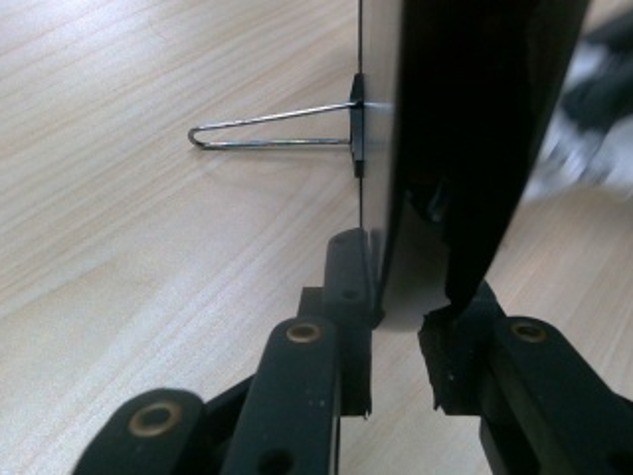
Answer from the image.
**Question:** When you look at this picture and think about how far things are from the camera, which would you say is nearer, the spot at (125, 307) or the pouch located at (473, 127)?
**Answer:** The pouch located at (473, 127) is nearer.

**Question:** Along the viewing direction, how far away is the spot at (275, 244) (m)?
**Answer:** Approximately 0.177 m.

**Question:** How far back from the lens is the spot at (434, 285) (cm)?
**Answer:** About 6.8 cm from the camera.

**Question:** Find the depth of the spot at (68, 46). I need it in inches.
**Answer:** Looks like 8.1 in.

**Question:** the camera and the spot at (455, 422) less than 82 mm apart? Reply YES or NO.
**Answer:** NO.

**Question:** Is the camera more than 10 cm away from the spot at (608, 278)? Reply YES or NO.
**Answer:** YES.

